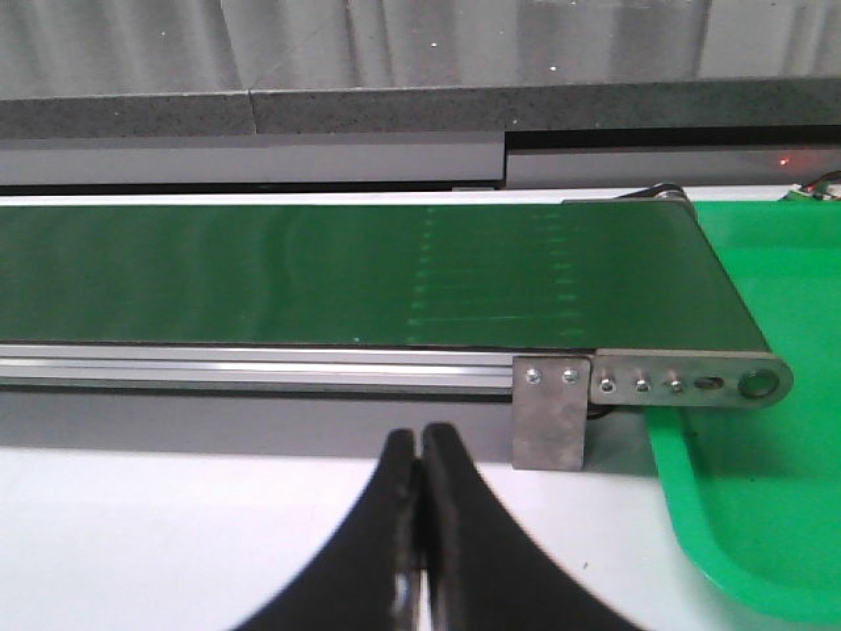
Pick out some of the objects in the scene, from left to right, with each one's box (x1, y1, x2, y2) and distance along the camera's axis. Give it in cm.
- green conveyor belt: [0, 201, 766, 351]; 33.3 cm
- black cable: [586, 404, 618, 419]; 34.1 cm
- green plastic tray: [648, 201, 841, 623]; 29.2 cm

